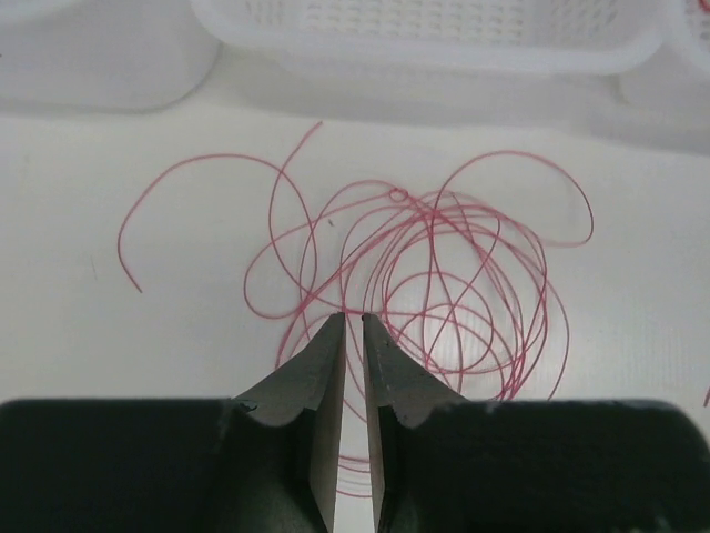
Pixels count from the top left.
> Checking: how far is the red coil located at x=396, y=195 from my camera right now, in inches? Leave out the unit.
13.0
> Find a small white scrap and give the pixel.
small white scrap not found
